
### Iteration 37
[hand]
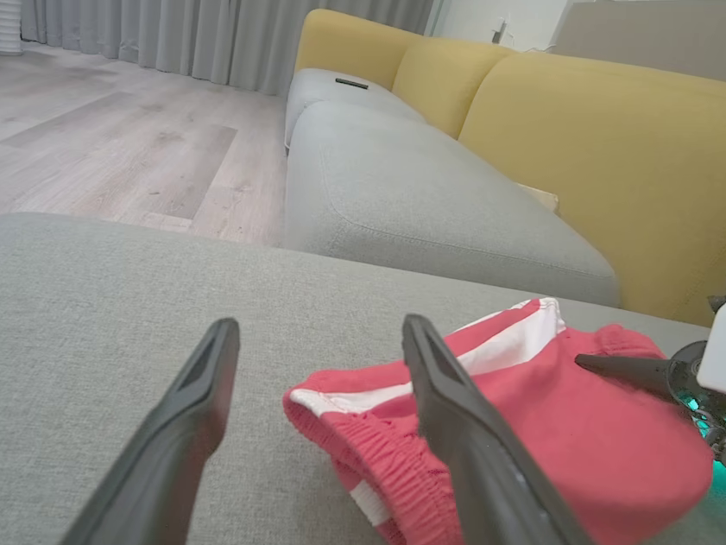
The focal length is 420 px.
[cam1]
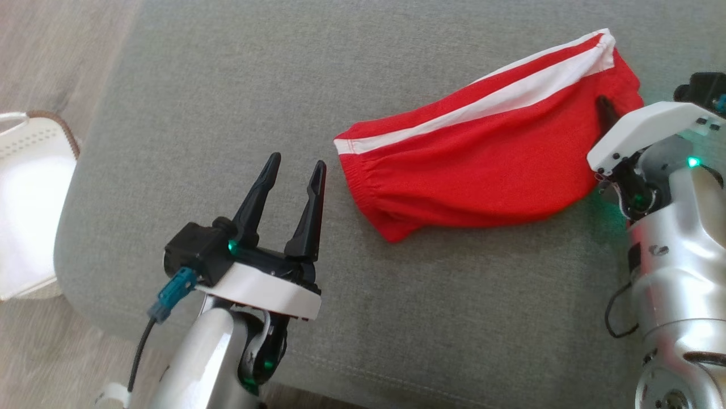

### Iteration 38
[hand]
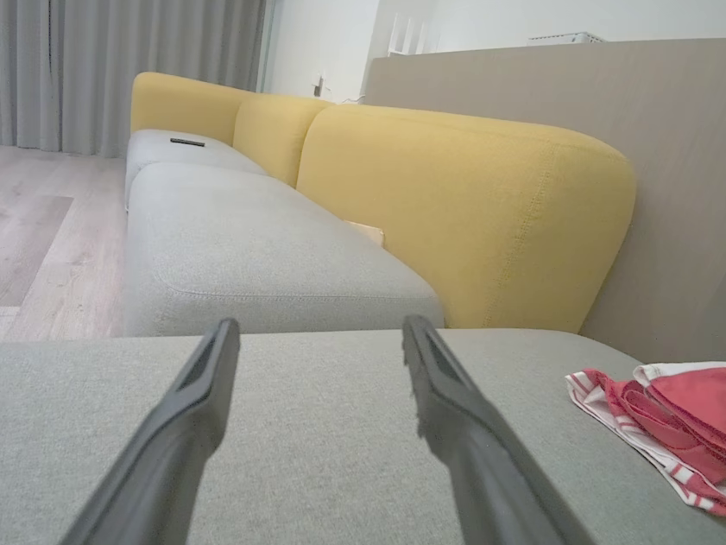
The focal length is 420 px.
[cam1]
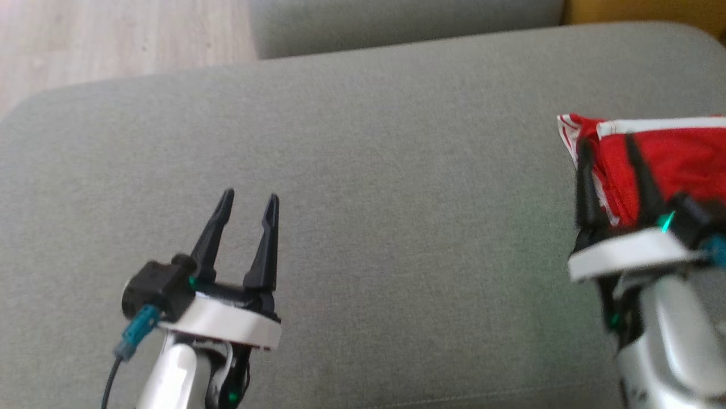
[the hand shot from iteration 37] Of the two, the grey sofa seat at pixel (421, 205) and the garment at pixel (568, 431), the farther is the grey sofa seat.
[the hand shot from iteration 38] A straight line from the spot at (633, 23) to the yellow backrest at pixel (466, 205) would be 82.9 centimeters long.
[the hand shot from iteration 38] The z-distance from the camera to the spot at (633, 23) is 122.0 centimeters.
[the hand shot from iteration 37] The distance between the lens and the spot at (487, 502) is 6.3 centimeters.
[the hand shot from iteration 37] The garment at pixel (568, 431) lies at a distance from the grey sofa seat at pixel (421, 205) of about 51.7 centimeters.
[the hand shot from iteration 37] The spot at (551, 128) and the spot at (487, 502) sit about 124.9 centimeters from each other.
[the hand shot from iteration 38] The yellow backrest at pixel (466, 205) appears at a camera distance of 88.1 centimeters.
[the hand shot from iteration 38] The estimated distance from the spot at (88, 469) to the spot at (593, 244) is 88.1 centimeters.
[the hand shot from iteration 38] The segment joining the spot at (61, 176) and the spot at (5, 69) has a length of 112.5 centimeters.
